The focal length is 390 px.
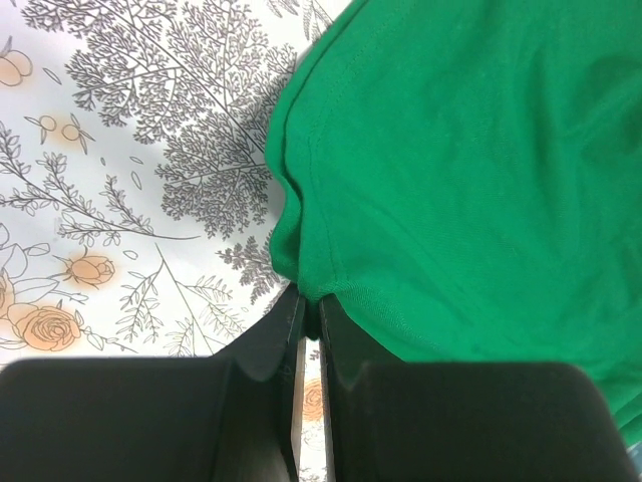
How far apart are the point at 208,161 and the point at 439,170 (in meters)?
0.13

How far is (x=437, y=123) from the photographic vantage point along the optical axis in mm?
220

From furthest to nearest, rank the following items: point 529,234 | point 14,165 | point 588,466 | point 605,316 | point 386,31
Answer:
1. point 605,316
2. point 529,234
3. point 386,31
4. point 14,165
5. point 588,466

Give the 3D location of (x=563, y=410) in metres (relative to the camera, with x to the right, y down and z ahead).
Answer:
(0.019, 0.013, 0.030)

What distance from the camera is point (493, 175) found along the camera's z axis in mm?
245

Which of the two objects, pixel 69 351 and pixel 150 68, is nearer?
pixel 150 68

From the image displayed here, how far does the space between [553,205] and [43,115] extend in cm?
29.7

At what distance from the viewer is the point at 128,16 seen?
0.16m

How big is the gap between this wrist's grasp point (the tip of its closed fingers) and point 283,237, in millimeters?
45

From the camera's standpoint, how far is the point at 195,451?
36 millimetres

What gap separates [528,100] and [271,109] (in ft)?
0.51

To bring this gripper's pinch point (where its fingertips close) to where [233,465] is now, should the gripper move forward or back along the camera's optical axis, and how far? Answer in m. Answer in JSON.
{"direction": "back", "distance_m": 0.097}

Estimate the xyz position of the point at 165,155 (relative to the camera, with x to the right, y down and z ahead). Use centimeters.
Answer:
(-7.1, -4.3, 18.8)

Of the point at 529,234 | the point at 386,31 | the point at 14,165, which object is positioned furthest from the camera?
the point at 529,234

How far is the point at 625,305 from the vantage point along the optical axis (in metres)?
0.32

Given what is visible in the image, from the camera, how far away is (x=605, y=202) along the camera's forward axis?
28.2cm

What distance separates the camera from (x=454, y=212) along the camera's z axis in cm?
24.6

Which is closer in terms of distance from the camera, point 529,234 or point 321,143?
point 321,143

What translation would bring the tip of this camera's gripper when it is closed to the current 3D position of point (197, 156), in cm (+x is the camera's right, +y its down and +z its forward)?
(-5.6, -6.1, 4.3)

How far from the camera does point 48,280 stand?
0.19 meters

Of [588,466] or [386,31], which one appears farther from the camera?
[386,31]

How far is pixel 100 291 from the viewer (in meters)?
0.20

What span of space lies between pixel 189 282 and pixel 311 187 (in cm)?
8.7

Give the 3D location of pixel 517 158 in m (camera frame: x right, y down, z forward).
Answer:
(0.128, -0.054, 0.246)

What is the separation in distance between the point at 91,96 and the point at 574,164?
0.935 feet

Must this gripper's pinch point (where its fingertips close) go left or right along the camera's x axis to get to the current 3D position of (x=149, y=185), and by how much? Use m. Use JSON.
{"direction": "left", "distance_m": 0.078}

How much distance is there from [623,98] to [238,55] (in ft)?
0.79
